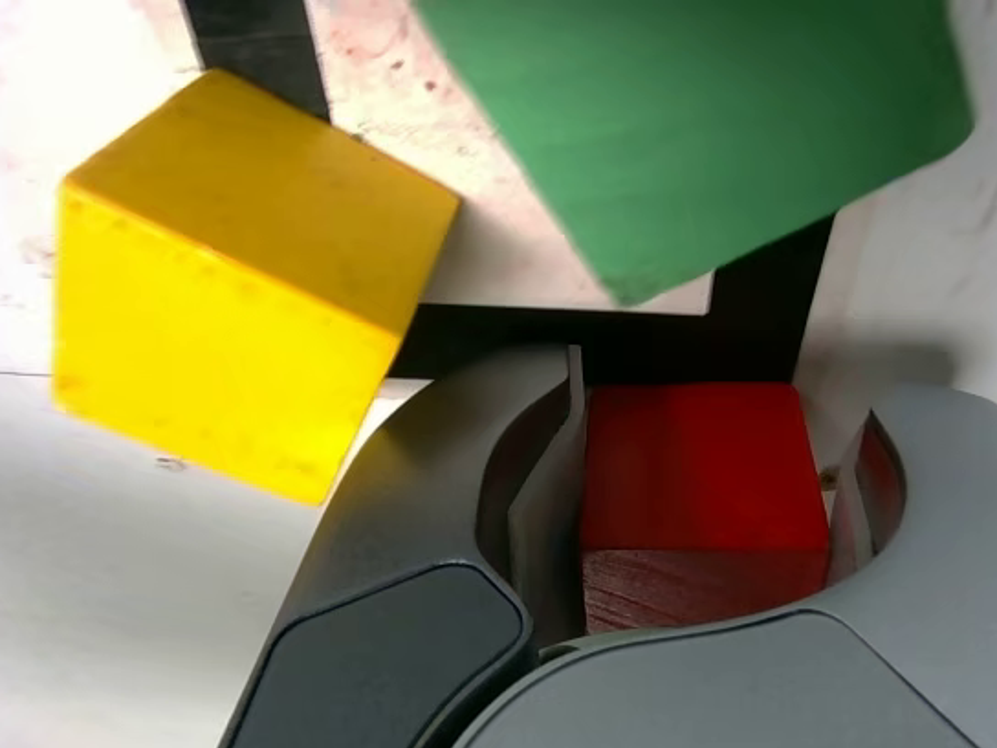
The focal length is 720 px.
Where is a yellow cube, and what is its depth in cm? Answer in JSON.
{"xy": [233, 349], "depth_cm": 8.8}
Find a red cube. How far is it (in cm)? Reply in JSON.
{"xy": [704, 481], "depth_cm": 11.3}
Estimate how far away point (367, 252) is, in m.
0.09
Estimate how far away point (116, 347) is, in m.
0.09
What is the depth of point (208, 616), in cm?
20.4
